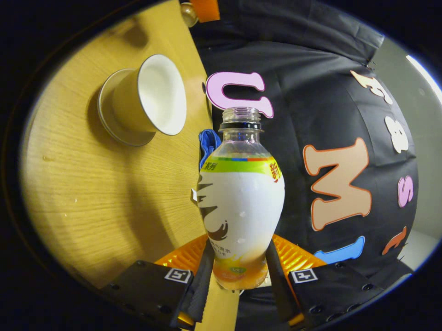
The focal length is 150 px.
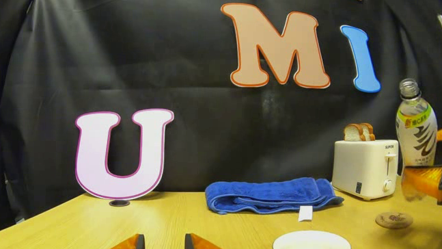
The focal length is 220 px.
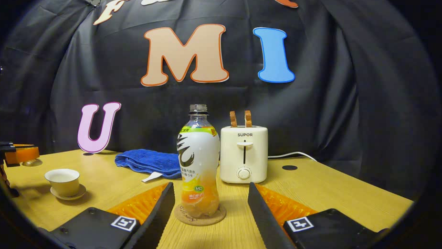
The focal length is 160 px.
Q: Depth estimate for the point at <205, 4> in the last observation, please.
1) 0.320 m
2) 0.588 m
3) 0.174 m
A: 2)
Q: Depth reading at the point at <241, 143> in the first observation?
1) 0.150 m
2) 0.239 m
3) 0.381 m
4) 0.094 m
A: 4)
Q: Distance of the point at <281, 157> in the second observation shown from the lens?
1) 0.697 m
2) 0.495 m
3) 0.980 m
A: 1)
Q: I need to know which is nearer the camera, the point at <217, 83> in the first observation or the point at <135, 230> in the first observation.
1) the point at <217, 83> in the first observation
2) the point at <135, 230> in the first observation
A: 2)
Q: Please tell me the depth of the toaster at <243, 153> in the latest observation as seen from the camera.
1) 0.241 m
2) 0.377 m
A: 2)
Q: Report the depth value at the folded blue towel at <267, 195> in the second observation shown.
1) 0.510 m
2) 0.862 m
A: 1)
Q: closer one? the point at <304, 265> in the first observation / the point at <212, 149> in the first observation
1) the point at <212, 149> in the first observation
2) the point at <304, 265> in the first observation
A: 2)
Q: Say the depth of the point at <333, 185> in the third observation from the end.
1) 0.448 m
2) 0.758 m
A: 1)
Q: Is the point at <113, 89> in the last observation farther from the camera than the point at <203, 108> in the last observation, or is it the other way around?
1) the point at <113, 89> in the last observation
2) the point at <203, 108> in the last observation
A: 1)
